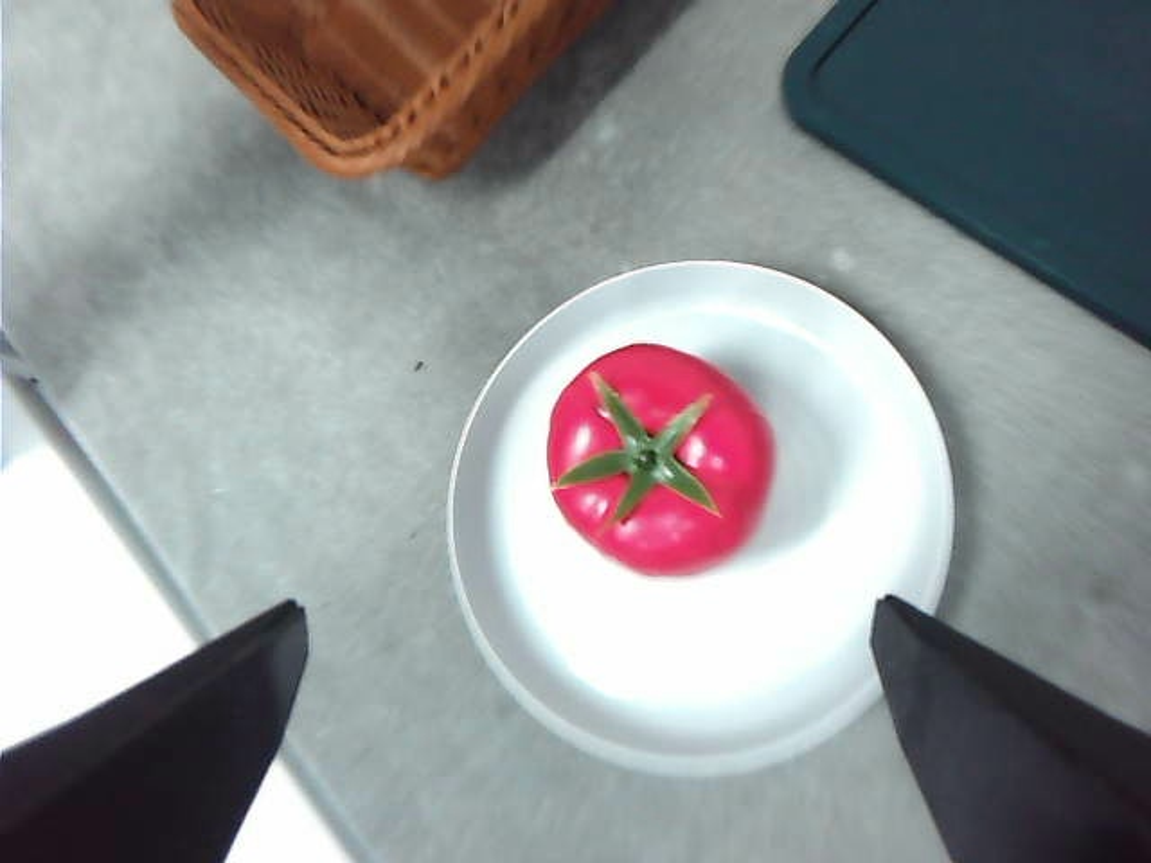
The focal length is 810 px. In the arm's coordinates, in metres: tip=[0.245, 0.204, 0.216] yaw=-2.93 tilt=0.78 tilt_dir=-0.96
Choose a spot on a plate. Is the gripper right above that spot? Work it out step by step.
Plate: at (810, 648)
Spot straight below the gripper: (770, 677)
Error right in the image: about 0.013 m
Error up in the image: about 0.009 m
Image right, in the arm's axes = (cos(yaw), sin(yaw)) = (cos(-2.93), sin(-2.93)) = (-0.978, -0.210)
Image up, in the arm's axes = (-sin(yaw), cos(yaw)) = (0.210, -0.978)
Move = error right * image right + error up * image up = 0.013 * (-0.978, -0.210) + 0.009 * (0.210, -0.978) = (-0.011, -0.012) m
Target = tip + move = (0.245, 0.204) + (-0.011, -0.012) = (0.234, 0.192) m
Distance to move = sqrt((-0.011)^2 + (-0.012)^2) = 0.016 m
Lined up (within 0.02 m)? 0.016 < 0.02, so yes
